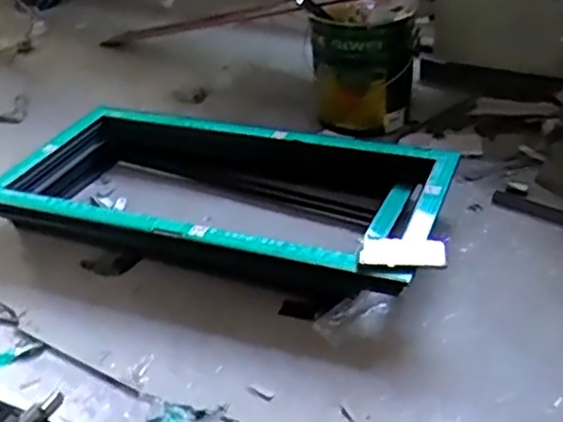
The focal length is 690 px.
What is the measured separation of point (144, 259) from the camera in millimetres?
1514

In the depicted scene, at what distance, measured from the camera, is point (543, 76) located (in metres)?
1.92

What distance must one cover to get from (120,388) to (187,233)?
0.33 m

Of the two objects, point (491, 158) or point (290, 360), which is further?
point (491, 158)

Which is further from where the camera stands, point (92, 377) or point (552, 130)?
point (552, 130)

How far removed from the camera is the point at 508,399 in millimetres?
1153

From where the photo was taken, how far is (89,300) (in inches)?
59.23

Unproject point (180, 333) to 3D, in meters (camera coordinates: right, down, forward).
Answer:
(-0.196, 0.237, 1.346)

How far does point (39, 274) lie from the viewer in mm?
1573

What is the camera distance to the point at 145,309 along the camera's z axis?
1.49 m

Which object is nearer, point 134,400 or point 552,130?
point 134,400

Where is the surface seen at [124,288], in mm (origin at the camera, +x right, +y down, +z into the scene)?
(-337, 167, 1499)

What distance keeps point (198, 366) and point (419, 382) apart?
15.61 inches

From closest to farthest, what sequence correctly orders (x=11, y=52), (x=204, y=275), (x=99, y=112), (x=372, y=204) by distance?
(x=204, y=275), (x=372, y=204), (x=99, y=112), (x=11, y=52)

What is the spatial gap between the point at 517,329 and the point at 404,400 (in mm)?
264

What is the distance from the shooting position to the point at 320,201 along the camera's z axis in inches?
65.58

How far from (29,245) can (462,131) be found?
1.16 metres

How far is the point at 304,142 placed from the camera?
165.5 centimetres

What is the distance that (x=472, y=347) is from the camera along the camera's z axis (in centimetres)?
124.2

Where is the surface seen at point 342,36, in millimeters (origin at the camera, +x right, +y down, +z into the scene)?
(159, -451, 1773)

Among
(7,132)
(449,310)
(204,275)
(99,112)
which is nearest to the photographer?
(449,310)

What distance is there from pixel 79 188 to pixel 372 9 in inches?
36.03

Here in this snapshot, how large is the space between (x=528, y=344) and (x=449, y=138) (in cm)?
77.5
